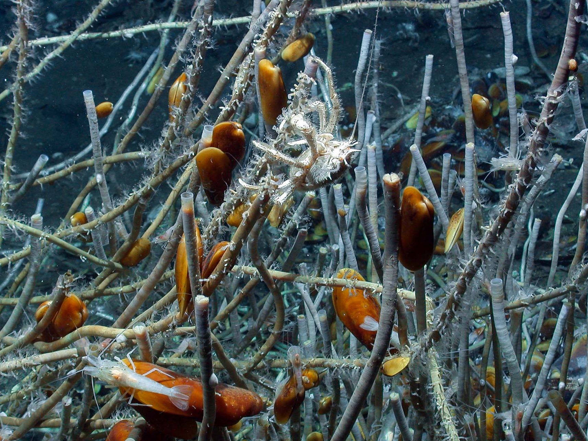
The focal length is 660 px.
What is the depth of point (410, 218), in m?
0.401
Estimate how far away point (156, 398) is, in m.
0.429
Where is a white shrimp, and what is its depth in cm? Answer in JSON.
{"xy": [135, 379], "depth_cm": 43.8}
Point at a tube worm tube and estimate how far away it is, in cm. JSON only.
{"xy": [510, 82], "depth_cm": 64.5}
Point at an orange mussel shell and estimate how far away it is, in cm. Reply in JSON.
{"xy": [225, 397], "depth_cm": 43.9}
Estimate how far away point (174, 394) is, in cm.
42.7
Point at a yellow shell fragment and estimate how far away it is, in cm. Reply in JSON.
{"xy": [454, 230], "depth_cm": 57.1}
